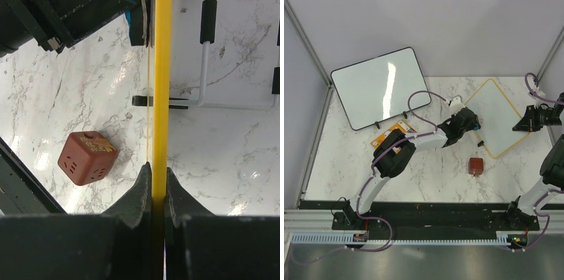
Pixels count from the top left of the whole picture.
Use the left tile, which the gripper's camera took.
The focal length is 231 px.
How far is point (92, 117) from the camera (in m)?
0.37
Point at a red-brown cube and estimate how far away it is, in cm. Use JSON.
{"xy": [86, 158], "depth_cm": 30.4}
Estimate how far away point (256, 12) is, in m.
0.24
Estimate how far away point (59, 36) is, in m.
0.21
